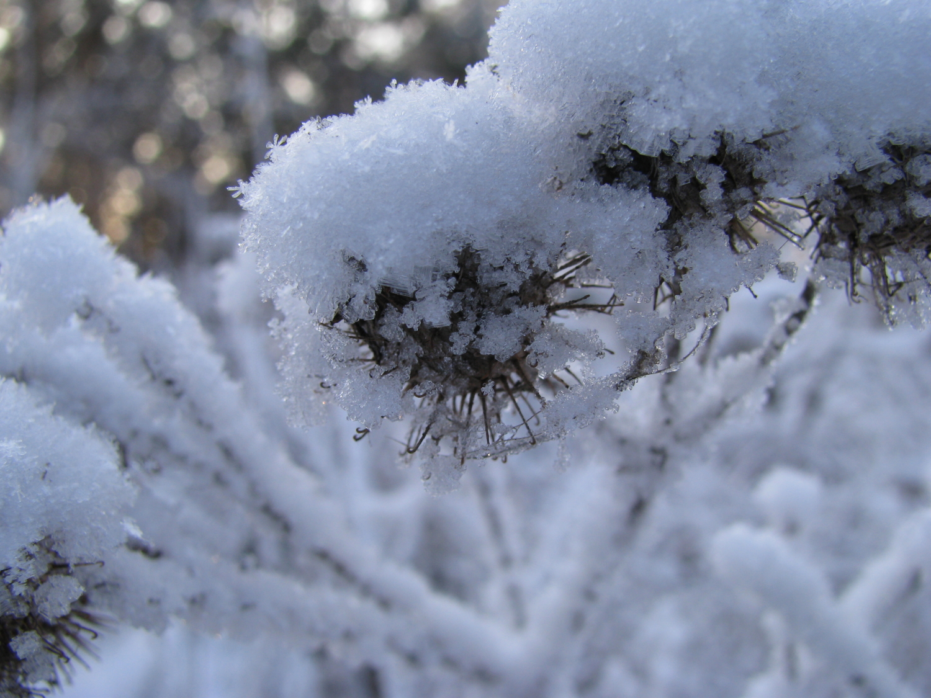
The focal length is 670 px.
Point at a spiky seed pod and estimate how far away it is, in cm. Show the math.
Position in the image: (476, 352)
Endpoints: (362, 430), (614, 296)
Apparent span = √((614 - 362)² + (430 - 296)²) = 285 px
Physical span ≈ 2.3 cm
Depth = focal length · physical span / apparent span = 670 · 2.3 / 285 = 5.4 cm
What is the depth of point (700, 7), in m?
0.05
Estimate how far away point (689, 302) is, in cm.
5.3
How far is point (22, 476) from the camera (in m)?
0.06
